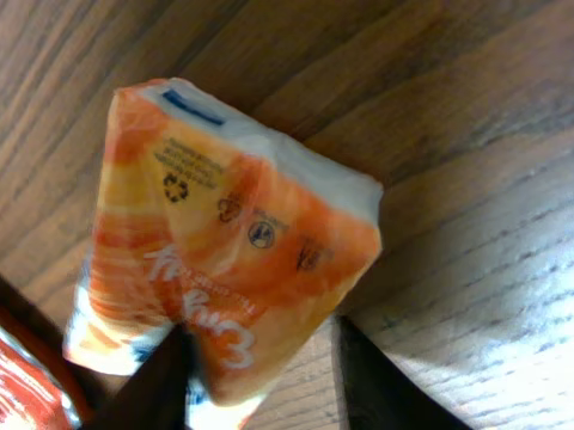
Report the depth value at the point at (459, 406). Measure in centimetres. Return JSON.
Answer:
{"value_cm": 9.6}
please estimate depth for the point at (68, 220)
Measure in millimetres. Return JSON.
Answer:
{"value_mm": 115}
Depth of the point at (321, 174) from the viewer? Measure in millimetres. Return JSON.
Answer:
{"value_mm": 76}
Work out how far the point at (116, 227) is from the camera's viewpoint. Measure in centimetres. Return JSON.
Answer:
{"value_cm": 7.5}
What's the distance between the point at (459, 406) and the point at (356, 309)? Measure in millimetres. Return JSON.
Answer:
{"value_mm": 34}
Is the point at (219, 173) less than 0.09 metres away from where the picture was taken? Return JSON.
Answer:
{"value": true}
